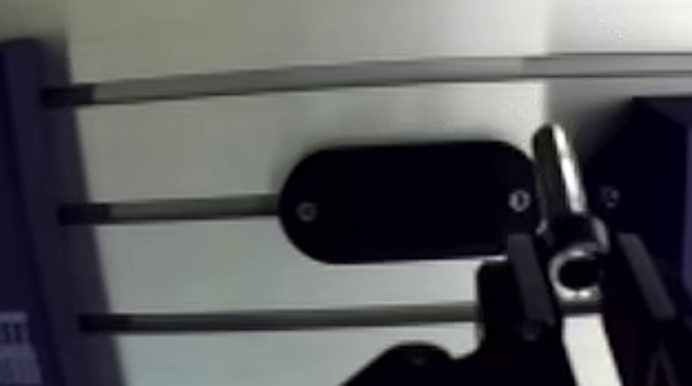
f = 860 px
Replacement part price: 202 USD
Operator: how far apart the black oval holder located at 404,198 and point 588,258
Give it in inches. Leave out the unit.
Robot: 6.3
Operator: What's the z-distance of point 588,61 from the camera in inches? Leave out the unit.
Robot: 12.8
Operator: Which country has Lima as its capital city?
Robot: Peru
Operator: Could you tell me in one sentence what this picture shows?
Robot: A close-up view of a dark gripper with a shiny metal cylindrical piece near a black rounded plate, with grey rods running across a pale background.
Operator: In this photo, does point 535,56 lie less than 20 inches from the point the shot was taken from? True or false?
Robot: True.
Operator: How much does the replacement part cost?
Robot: 202 USD
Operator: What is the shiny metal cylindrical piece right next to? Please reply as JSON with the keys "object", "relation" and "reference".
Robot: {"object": "shiny metal cylindrical piece", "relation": "next to", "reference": "black plate with rounded ends"}
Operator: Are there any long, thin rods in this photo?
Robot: Yes, there are.
